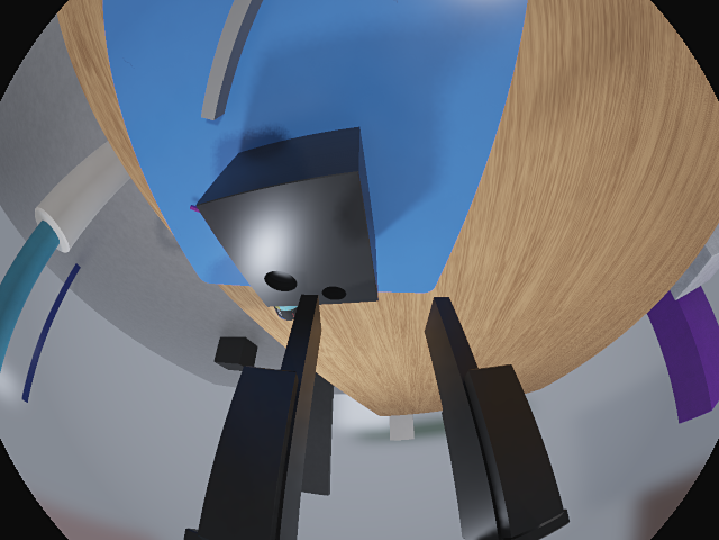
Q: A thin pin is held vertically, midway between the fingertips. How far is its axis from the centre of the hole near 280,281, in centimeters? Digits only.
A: 5.7
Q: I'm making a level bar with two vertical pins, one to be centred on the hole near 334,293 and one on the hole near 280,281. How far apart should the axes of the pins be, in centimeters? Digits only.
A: 3.4
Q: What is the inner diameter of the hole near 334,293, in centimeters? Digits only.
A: 1.5
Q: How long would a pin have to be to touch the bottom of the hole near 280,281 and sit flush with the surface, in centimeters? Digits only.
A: 0.7
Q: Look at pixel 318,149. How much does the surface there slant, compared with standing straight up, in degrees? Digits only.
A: 0
